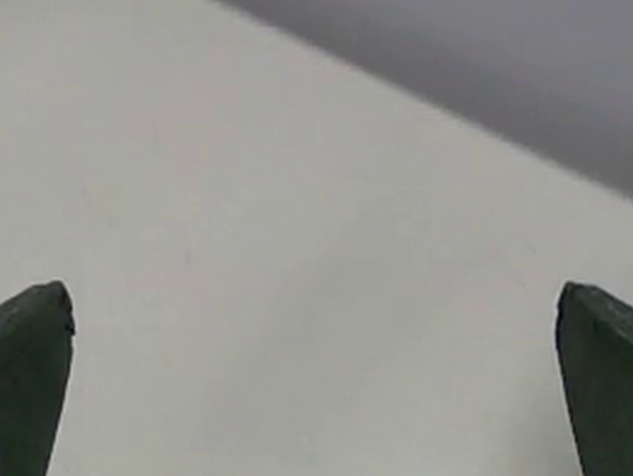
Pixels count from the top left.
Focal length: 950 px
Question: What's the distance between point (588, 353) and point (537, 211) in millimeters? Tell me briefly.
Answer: Between point (588, 353) and point (537, 211), the distance is 712 mm.

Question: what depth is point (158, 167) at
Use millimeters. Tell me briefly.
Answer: Looking through the camera, point (158, 167) is about 815 mm away.

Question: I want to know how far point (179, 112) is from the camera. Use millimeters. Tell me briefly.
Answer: In this image, the depth of point (179, 112) is roughly 859 mm.

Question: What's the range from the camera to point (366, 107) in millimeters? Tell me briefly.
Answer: Point (366, 107) appears at a camera distance of 890 mm.

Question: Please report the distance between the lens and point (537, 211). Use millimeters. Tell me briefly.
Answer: Point (537, 211) has a depth from the camera of 829 mm.

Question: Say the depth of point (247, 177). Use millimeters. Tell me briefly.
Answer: The range from the camera to point (247, 177) is 818 mm.

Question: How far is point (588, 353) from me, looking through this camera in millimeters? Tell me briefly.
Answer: Point (588, 353) appears at a camera distance of 136 mm.

